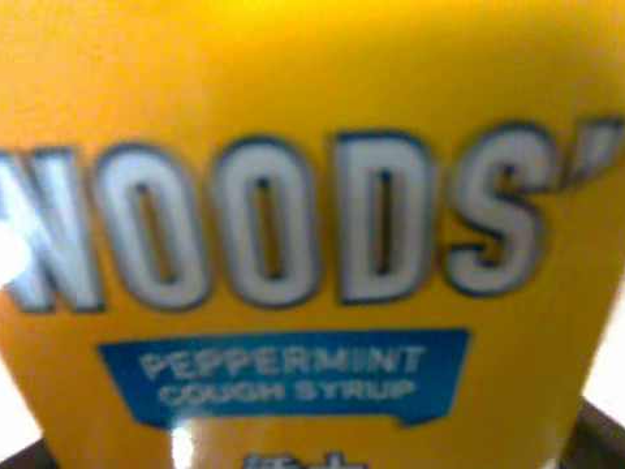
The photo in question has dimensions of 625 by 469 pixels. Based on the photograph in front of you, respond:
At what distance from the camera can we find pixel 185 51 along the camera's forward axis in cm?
2.5

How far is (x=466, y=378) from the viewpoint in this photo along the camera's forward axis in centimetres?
3.8

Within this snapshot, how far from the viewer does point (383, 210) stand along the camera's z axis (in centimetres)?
3.0

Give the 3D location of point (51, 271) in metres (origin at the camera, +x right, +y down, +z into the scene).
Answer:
(-0.020, 0.003, 0.033)

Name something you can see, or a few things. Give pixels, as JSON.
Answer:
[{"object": "yellow cough-syrup box", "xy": [300, 196]}]

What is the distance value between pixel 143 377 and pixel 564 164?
0.038 meters

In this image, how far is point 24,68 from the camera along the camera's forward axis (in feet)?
0.084

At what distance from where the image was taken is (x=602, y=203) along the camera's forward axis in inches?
1.18

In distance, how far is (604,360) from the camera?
0.094 meters

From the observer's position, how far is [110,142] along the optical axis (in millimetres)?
28

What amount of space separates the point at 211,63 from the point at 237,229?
0.011 metres

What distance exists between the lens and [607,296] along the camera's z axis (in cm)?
3.3

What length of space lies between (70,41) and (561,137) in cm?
3.1

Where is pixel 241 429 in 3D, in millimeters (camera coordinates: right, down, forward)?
(-7, 19, 41)

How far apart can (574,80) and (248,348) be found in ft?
0.101
